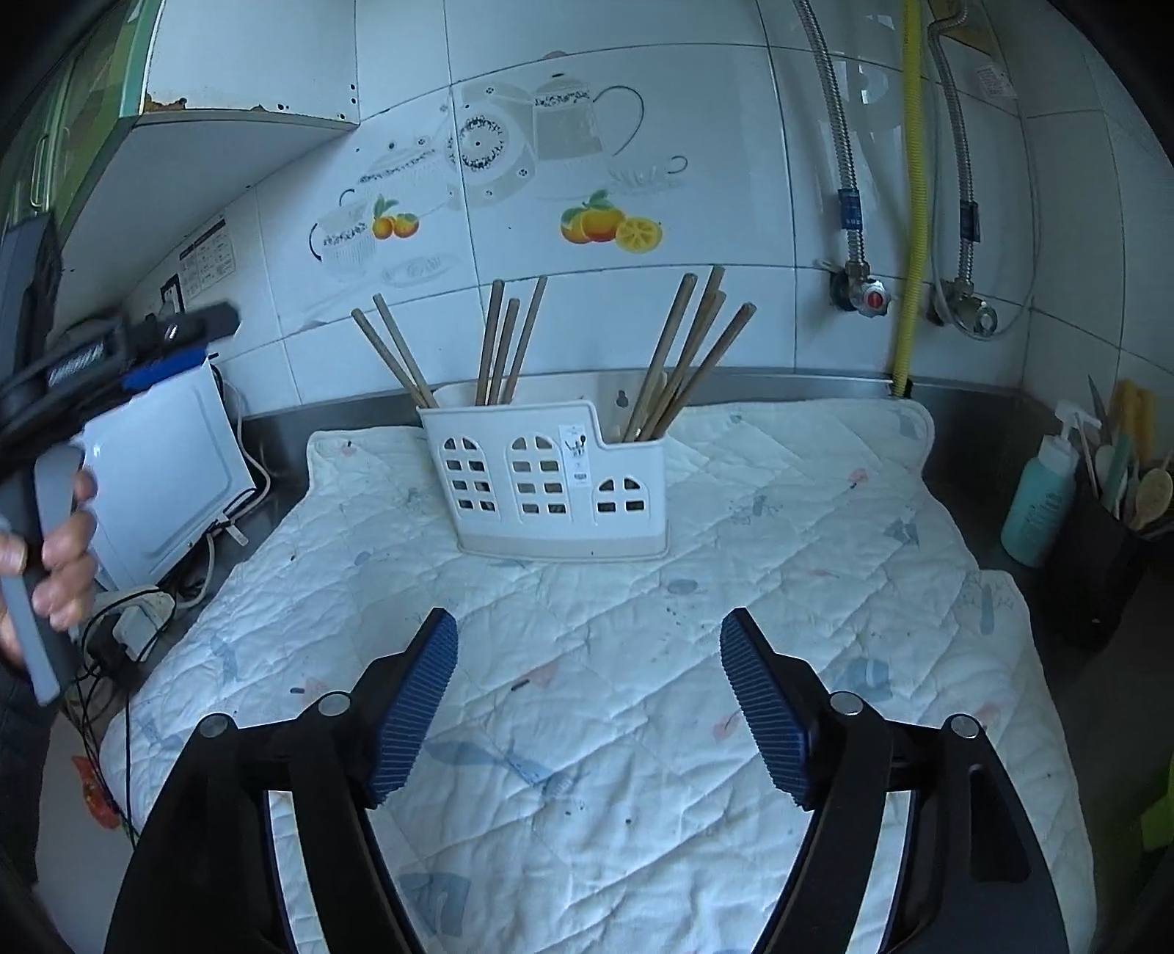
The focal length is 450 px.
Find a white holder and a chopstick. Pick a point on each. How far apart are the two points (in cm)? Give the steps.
White holder: at (532, 475), depth ≈ 34.5 cm
Chopstick: at (409, 362), depth ≈ 32.7 cm
Gap across the image ≈ 13.2 cm
Depth gap = 34.5 - 32.7 = 1.8 cm
Distance = √(gap across the image² + depth gap²) = √(13.2² + 1.8²) = 13.3 cm
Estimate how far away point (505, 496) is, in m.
0.363
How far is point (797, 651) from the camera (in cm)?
26.6
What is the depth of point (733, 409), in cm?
42.9
